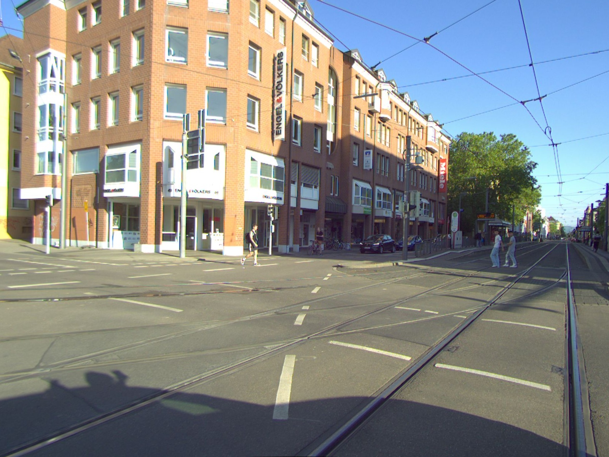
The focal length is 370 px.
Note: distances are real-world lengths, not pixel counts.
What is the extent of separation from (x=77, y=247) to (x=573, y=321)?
24.4 m

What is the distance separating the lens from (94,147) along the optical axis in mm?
24695

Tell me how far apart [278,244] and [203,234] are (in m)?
5.93

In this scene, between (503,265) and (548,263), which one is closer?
(503,265)

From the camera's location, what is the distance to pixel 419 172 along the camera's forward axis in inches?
2092

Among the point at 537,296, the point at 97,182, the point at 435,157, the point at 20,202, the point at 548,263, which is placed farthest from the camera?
the point at 435,157

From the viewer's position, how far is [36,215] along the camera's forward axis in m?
28.2

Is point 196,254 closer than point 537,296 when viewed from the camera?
No

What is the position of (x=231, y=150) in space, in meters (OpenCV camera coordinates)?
(-4.50, -4.61, 22.91)

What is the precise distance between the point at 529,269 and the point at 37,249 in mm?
25567

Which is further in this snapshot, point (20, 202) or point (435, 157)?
point (435, 157)

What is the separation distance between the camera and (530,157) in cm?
6931

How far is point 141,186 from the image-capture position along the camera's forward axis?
22.1m

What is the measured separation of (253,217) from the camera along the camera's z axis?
1154 inches

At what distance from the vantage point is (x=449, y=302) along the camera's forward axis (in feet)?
25.7

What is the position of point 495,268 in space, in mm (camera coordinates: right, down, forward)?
(7762, 1568, 15451)

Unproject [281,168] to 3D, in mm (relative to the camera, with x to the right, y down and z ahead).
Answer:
(-1647, -3980, 26018)

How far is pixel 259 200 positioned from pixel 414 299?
1918 centimetres

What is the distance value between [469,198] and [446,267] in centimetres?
5785

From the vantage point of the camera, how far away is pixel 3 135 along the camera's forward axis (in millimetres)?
32816

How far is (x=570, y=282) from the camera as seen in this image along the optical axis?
1143 centimetres

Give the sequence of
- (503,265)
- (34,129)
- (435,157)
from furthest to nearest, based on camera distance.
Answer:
(435,157) → (34,129) → (503,265)

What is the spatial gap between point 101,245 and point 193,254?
26.6ft
